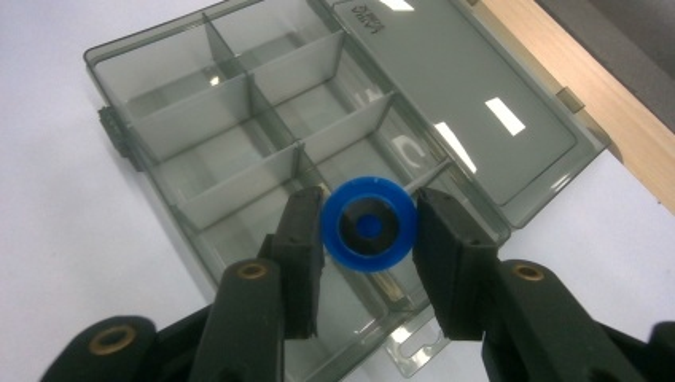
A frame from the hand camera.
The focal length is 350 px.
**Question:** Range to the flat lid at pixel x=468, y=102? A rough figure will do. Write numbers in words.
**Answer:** Twenty-five centimetres

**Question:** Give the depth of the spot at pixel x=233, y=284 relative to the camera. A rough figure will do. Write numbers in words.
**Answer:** Six centimetres

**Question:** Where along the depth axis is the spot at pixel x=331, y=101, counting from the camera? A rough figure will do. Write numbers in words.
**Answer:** Twenty-three centimetres

